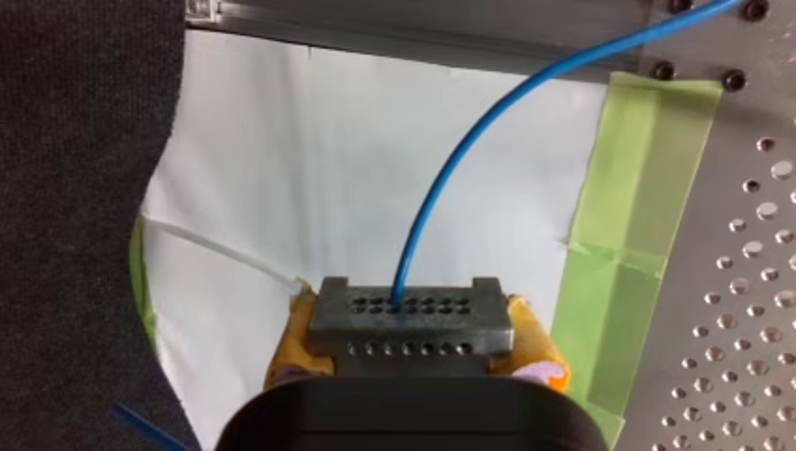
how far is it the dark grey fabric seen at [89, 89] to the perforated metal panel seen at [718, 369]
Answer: Roughly 0.411 m in a straight line.
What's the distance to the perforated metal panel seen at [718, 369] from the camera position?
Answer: Its depth is about 0.300 m.
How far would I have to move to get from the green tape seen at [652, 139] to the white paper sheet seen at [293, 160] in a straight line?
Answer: Estimated: 0.236 m.
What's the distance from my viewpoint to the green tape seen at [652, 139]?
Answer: 0.281 m or so.
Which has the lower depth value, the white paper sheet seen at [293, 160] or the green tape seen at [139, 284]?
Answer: That's the white paper sheet.
